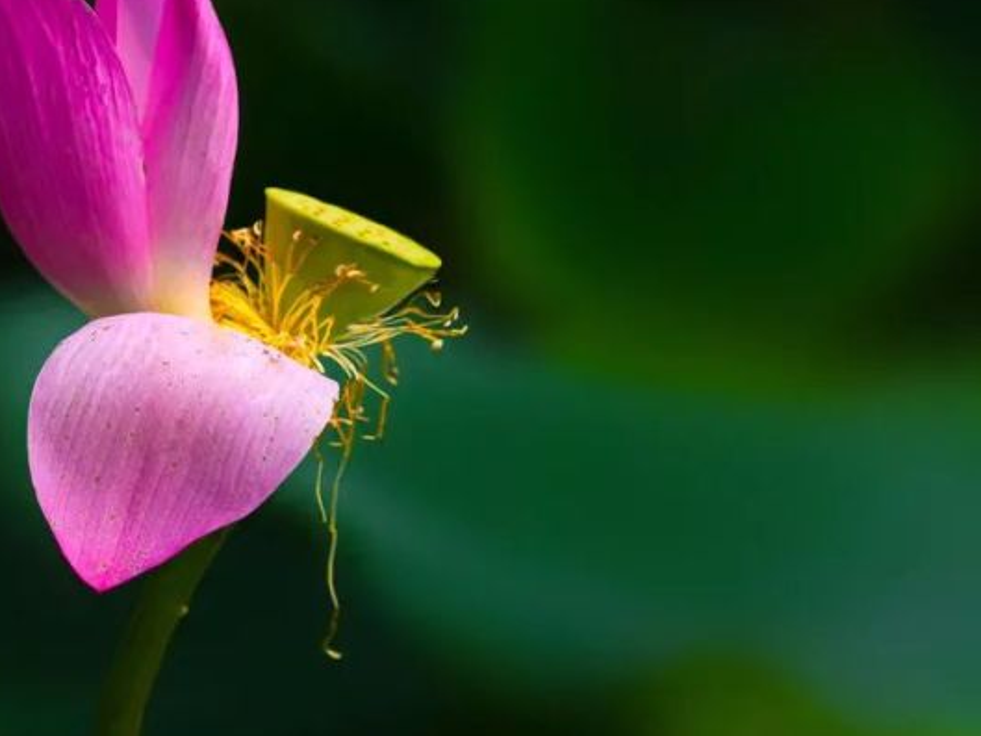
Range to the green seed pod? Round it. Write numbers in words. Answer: Sixty-nine centimetres
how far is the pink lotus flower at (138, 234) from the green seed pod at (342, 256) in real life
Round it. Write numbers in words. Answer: Four centimetres
